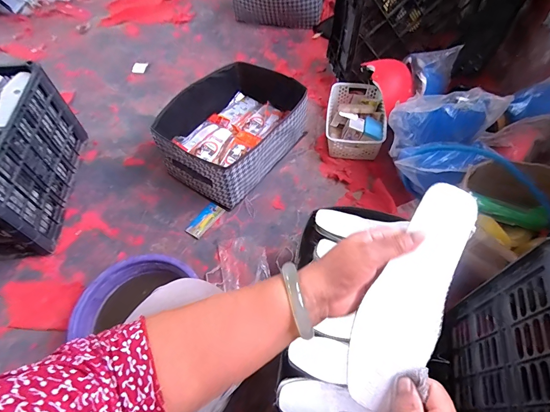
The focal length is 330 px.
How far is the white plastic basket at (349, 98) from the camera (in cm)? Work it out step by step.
Edge pixels: (356, 83), (356, 159)
Physical span ≈ 26.6 cm
Span in the image = 159 - 83 = 76 px
Depth = focal length · physical span / span in the image = 330 · 26.6 / 76 = 115.5 cm
